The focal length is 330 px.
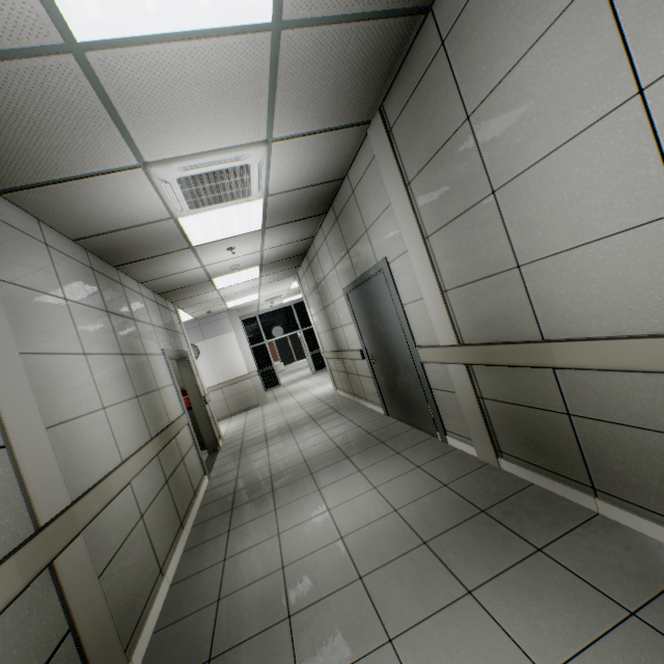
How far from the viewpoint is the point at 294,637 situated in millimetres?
1935

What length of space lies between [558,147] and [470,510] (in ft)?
7.90

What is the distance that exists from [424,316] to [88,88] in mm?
2958

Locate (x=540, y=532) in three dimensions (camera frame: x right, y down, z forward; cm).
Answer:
(130, 126, 208)

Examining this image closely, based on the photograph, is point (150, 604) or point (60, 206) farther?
point (60, 206)

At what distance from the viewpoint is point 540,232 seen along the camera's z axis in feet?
6.10

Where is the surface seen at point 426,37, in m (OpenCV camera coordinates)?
(0.62, -1.91, 2.16)

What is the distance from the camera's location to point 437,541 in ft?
7.56

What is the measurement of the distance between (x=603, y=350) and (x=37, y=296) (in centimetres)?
361

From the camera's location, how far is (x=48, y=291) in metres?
2.58

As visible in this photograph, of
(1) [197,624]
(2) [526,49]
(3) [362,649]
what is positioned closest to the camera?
(2) [526,49]

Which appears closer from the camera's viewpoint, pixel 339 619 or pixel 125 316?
pixel 339 619

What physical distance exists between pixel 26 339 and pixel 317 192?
3.22 meters

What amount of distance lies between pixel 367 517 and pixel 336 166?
350cm

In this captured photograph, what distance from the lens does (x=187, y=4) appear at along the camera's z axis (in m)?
1.56

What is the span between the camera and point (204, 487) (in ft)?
16.0

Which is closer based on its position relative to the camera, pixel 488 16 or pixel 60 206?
pixel 488 16

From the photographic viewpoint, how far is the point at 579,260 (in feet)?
5.59

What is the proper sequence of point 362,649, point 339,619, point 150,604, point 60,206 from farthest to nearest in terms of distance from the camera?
point 60,206 → point 150,604 → point 339,619 → point 362,649

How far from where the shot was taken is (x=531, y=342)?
6.88 feet

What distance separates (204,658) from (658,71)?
360cm

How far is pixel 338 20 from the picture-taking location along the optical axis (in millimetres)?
1919

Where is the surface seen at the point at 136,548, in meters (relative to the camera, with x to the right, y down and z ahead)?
(-1.51, 1.67, 2.57)
